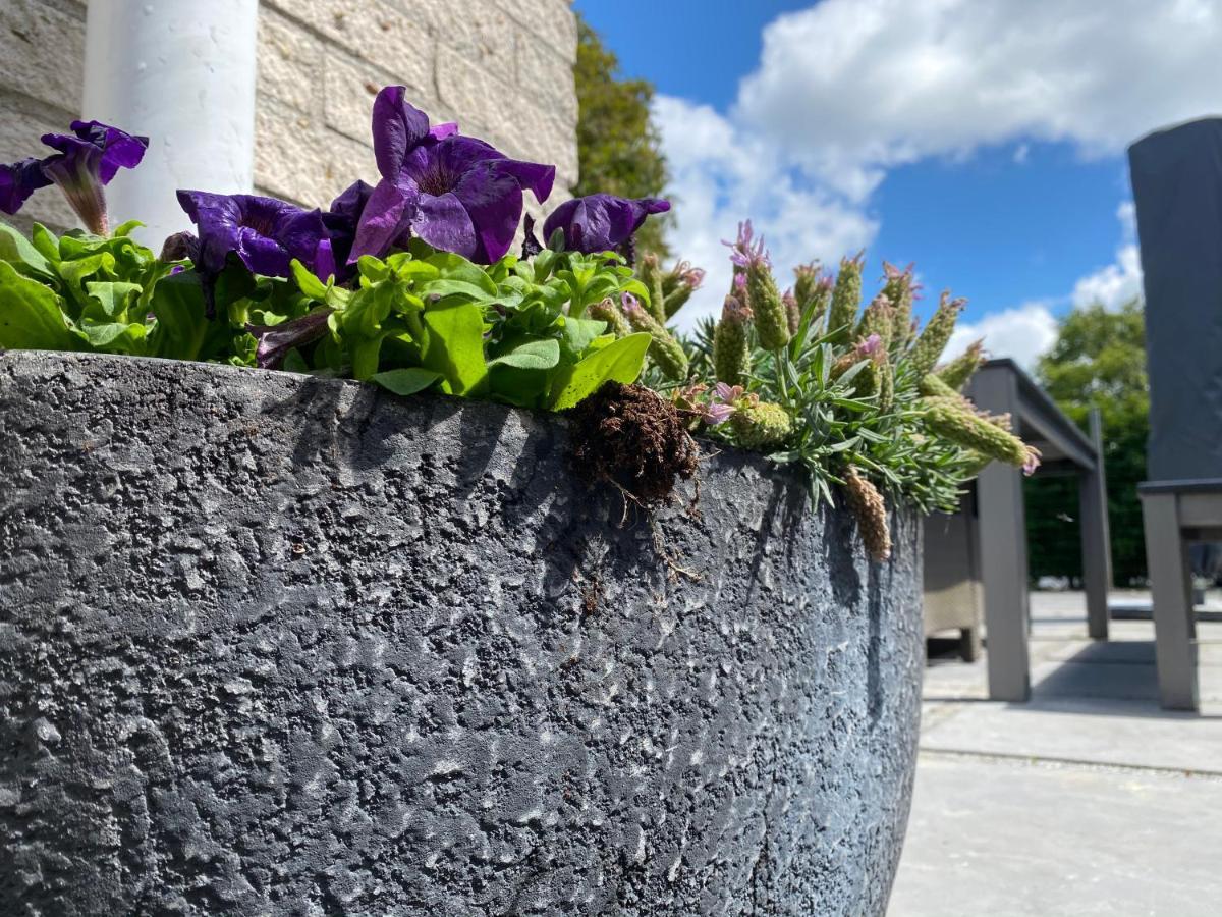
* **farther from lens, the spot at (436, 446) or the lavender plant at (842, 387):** The lavender plant at (842, 387)
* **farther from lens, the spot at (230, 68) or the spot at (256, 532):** The spot at (230, 68)
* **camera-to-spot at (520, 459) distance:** 480 mm
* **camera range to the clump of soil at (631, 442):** 491 mm
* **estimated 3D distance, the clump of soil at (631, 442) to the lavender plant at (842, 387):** 125 mm
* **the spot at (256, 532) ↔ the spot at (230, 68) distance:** 336 mm
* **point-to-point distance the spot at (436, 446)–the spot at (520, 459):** 32 mm
